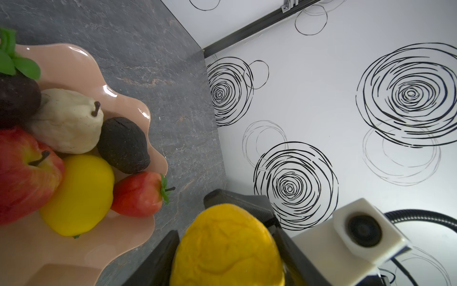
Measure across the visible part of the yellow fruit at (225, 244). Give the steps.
Physical size ≈ 4.7 cm
Edge pixels: (179, 244), (275, 244)
Size in the image = 275 − 179 = 96 px
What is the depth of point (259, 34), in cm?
72.8
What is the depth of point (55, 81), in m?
0.19
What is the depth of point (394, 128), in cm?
53.6
